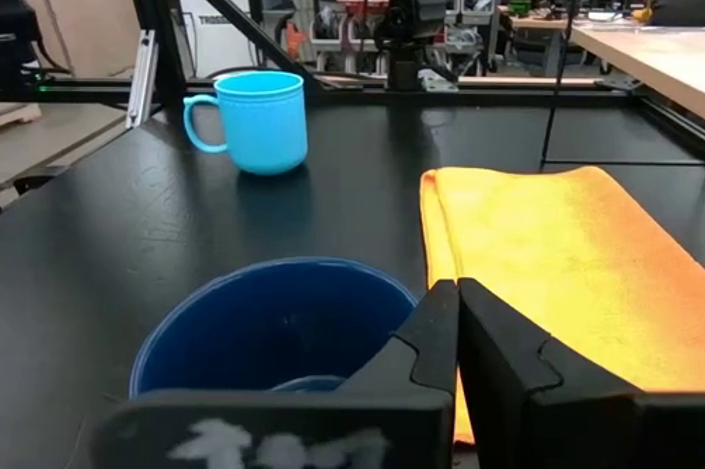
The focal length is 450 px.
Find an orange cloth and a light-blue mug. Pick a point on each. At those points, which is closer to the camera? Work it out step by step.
Orange cloth: at (550, 235), depth: about 38.0 cm
Light-blue mug: at (259, 100), depth: about 43.3 cm
Depths: 38.0 < 43.3
Answer: orange cloth
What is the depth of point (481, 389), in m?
0.08
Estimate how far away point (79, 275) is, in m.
0.34
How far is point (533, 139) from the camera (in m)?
0.59
